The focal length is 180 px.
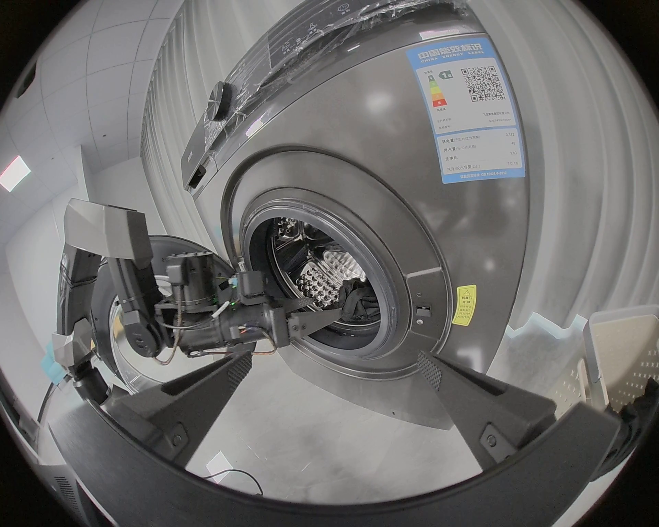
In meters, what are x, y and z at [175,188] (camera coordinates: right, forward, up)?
(-1.710, 1.492, 0.830)

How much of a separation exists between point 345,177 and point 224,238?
0.340 m

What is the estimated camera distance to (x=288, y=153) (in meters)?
0.181

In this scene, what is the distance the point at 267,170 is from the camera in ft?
0.703

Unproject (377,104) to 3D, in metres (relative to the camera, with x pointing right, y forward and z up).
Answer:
(0.038, 0.111, 0.127)

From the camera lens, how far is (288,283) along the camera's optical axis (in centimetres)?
47.2

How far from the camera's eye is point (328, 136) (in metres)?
0.147

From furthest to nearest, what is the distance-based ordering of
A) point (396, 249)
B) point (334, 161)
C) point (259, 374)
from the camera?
point (259, 374), point (396, 249), point (334, 161)

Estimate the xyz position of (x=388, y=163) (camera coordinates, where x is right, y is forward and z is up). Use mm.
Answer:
(49, 135, 85)

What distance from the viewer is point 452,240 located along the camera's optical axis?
137 millimetres

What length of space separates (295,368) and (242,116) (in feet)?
2.391

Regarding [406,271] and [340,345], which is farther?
[340,345]

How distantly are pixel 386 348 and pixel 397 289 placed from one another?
12.3cm

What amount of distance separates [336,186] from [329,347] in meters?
0.329

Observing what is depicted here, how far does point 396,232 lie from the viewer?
0.169m

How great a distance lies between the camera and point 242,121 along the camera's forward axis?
0.585 feet

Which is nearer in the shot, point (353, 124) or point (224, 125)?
point (353, 124)

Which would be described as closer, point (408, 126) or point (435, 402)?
point (408, 126)

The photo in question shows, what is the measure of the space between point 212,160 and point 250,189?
3.99 inches

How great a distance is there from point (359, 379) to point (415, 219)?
386 mm

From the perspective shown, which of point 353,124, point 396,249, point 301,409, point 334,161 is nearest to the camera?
point 353,124

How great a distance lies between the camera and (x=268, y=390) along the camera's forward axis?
2.030 feet

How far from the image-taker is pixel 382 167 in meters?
0.139
